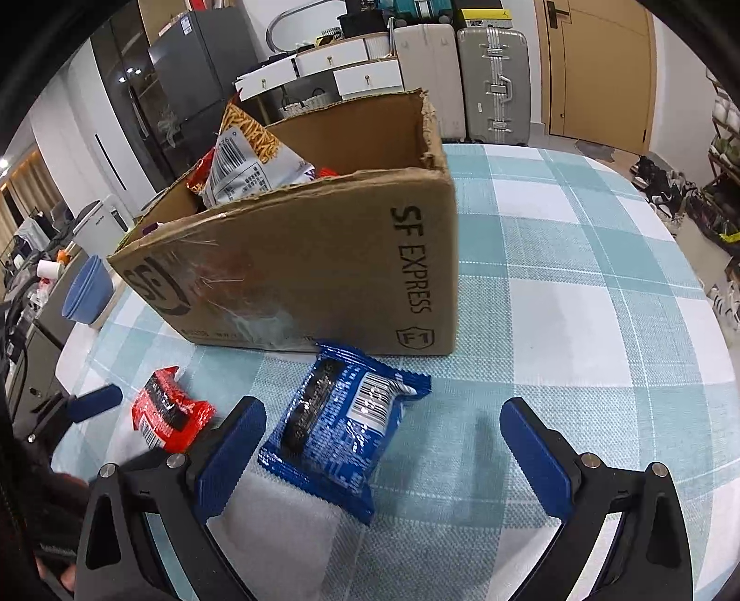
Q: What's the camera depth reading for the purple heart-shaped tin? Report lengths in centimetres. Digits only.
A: not in view
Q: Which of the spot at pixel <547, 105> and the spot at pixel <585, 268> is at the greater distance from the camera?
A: spot at pixel <547, 105>
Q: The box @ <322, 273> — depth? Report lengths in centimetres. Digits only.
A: 12.4
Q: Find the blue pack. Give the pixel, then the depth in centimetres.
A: <344, 428>, 12.5 cm
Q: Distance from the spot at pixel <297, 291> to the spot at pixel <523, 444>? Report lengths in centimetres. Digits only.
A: 11.9
